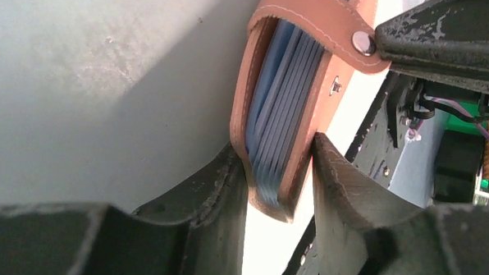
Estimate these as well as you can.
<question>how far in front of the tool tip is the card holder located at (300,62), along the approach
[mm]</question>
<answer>10</answer>
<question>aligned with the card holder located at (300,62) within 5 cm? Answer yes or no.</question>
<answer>Yes</answer>
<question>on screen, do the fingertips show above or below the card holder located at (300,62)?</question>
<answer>Below</answer>
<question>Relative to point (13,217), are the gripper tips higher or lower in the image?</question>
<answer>Higher</answer>
